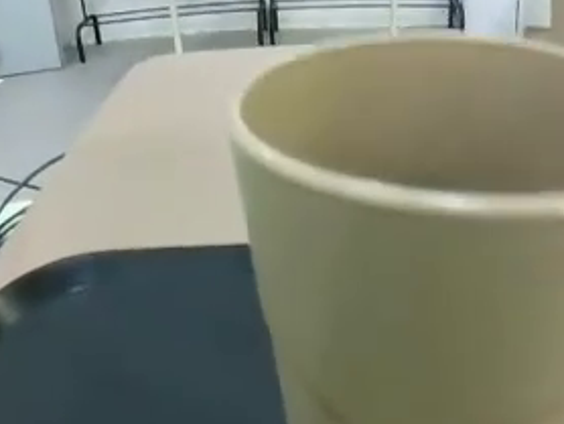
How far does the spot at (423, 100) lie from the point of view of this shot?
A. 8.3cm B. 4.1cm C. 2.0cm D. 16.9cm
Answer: D.
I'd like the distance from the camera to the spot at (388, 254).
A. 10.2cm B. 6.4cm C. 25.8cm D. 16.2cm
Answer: A.
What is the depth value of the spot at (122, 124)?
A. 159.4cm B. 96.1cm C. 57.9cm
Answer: C.
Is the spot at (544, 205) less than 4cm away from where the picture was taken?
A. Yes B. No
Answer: B.
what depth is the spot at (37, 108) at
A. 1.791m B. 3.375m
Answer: B.
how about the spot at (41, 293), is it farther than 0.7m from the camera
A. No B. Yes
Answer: A.
